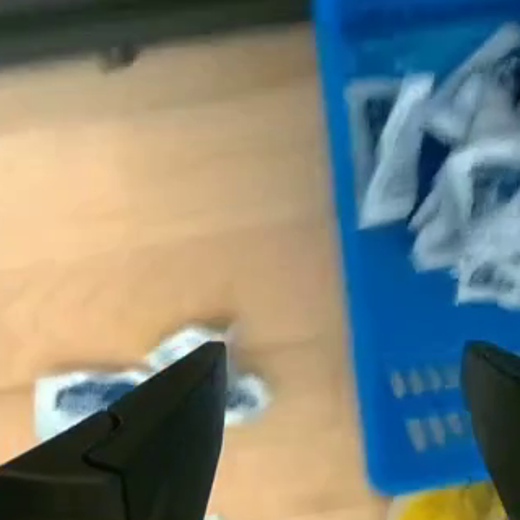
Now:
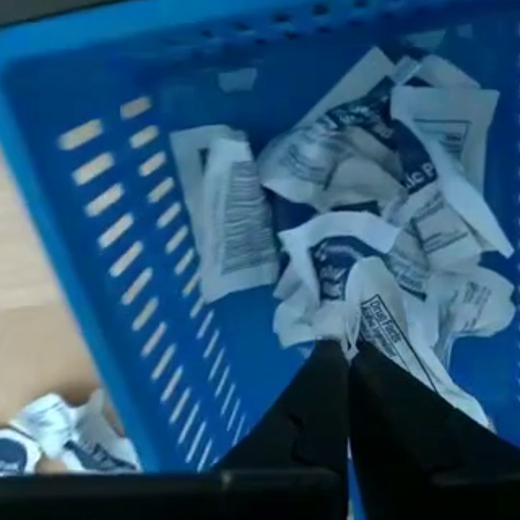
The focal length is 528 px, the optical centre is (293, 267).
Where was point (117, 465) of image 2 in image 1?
[236, 402]
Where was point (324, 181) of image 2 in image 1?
[469, 123]
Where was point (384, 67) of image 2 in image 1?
[514, 38]
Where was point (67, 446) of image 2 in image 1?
hidden
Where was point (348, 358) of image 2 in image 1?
on the gripper
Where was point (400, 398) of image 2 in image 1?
on the gripper
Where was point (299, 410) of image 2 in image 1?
on the gripper
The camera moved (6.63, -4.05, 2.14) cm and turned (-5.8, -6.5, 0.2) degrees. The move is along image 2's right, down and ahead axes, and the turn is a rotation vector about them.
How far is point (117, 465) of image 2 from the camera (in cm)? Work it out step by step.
Match in image 1: (236, 402)
Lens distortion: small
With the camera's turn undone = (236, 402) rotated by (5.8, 6.5, -0.2) degrees = (297, 346)
Shift in x = 297 - 117 = 180 px
Pixels from centre = 297 - 293 = 4 px
Depth = (focal length * move right - pixels from centre * move ahead) / shift = (528 * 6.63 - 4 * 2.14) / 180 = (3500.64 - 8.56) / 180 = 3492.08 / 180 = 19.4 cm
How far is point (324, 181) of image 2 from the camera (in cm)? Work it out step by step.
Match in image 1: (469, 123)
Lens distortion: small
With the camera's turn undone = (469, 123) rotated by (5.8, 6.5, -0.2) degrees = (545, 54)
Shift in x = 545 - 324 = 221 px
Pixels from centre = 545 - 293 = 252 px
Depth = (focal length * move right - pixels from centre * move ahead) / shift = (528 * 6.63 - 252 * 2.14) / 221 = (3500.64 - 539.28) / 221 = 2961.36 / 221 = 13.4 cm
